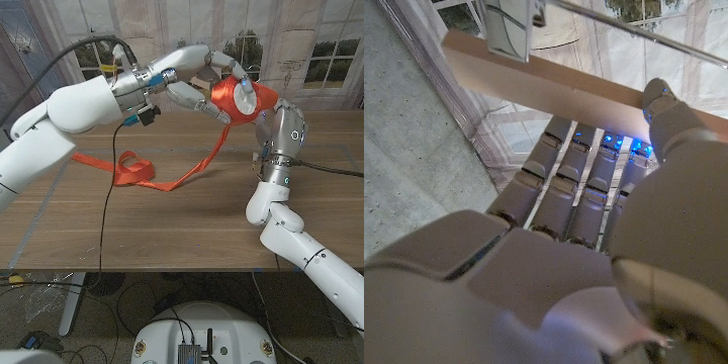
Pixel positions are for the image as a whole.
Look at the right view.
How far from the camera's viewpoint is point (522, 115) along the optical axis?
67.3 cm

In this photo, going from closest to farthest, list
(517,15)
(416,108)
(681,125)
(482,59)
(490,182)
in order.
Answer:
(681,125), (517,15), (482,59), (416,108), (490,182)

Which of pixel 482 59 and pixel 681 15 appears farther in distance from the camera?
pixel 681 15

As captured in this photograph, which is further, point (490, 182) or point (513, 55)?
point (490, 182)

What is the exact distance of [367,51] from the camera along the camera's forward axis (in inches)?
24.56

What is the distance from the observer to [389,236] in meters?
0.642

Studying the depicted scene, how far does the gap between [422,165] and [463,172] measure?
14.0cm

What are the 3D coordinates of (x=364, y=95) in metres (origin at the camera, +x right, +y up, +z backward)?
(-0.377, 0.172, -0.614)

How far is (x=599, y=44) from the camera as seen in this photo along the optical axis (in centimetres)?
47.5

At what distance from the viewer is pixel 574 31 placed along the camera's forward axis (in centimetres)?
47.7

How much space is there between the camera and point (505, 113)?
2.257ft

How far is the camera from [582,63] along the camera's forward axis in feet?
1.684

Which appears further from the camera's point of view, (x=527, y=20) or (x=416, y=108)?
(x=416, y=108)

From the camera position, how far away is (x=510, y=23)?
0.371 feet

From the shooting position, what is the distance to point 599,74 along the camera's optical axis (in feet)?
1.691

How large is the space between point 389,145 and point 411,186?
105 mm

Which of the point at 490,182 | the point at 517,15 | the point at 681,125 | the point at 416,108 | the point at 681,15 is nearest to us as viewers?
the point at 681,125

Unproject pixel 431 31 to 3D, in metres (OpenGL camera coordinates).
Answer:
(-0.243, 0.311, -0.599)

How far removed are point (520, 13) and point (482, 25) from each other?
1.703 ft

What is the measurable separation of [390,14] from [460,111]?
0.729ft

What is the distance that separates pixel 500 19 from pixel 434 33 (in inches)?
23.07

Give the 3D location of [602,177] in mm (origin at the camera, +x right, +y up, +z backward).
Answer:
(34, 2, -129)

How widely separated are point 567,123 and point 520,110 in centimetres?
54.7
